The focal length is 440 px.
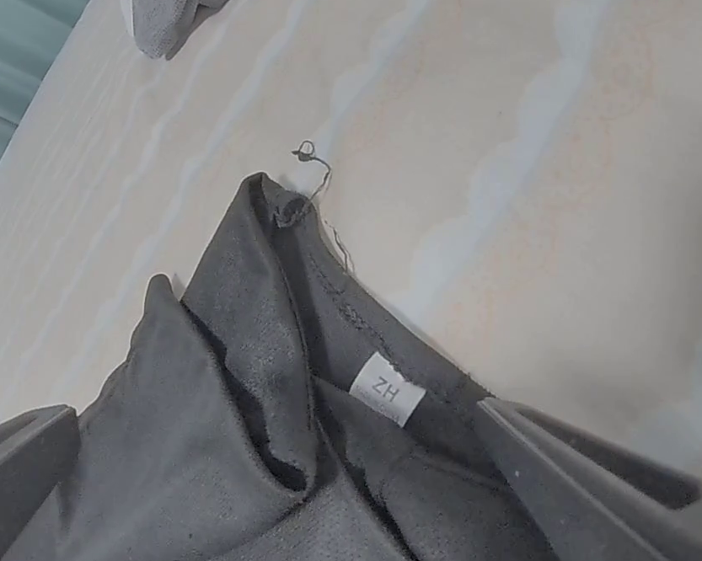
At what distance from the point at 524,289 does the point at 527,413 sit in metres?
0.033

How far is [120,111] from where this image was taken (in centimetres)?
34.2

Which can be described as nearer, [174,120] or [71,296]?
[174,120]

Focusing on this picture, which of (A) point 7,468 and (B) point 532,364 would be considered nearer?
(A) point 7,468

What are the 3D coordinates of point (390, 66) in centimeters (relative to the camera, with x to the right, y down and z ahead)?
(1.8, -8.2, 15.8)

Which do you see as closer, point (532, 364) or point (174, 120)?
point (532, 364)

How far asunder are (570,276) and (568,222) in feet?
0.046

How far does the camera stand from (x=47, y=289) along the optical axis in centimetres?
33.9

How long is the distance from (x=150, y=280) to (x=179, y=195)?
5.3cm

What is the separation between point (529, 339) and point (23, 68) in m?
1.709

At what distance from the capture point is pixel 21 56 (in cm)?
108.7

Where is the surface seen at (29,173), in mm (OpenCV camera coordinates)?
(-527, -161, 578)

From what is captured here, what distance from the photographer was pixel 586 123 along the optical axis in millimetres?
111

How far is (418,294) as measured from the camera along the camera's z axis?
0.132 m

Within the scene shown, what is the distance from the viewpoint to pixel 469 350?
0.391 feet

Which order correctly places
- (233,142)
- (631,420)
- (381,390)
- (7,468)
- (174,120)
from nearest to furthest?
(7,468) < (631,420) < (381,390) < (233,142) < (174,120)

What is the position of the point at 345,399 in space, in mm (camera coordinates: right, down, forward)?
(-1, 33, 124)

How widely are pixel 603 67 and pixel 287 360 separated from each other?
0.417 ft

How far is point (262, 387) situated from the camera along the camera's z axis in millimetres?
139

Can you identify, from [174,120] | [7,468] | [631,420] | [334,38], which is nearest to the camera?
[7,468]

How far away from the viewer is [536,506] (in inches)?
3.17

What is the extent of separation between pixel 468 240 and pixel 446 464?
0.198ft

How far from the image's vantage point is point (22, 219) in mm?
496
